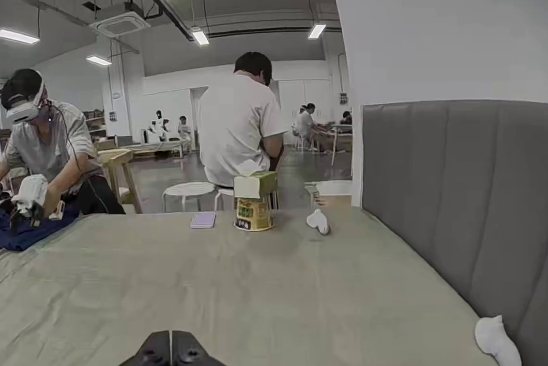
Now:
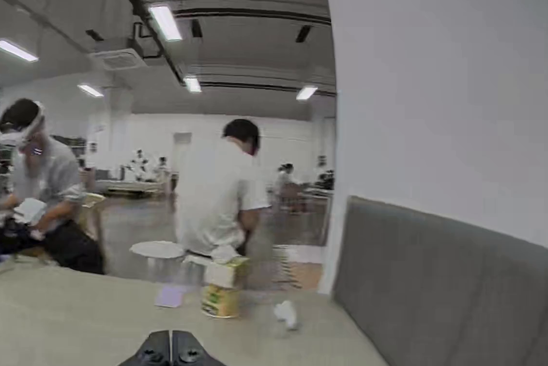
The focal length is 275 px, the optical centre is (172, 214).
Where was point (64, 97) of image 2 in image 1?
[73, 73]
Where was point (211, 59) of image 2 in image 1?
[215, 11]
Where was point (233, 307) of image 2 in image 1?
[265, 220]
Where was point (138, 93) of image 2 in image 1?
[147, 56]
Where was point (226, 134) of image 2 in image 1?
[237, 68]
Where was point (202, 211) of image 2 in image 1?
[223, 142]
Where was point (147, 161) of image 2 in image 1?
[168, 120]
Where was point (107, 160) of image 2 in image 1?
[128, 127]
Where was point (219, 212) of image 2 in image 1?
[240, 141]
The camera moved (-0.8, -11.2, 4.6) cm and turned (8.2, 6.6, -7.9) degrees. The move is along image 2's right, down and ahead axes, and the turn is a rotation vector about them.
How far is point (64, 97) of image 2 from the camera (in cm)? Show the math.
Same point in image 1: (73, 73)
Lens distortion: too large to triangulate
Depth by eye ~ 885.8 cm
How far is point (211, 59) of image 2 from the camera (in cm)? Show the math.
Same point in image 1: (215, 11)
Lens distortion: too large to triangulate
Depth by eye ~ 855.7 cm
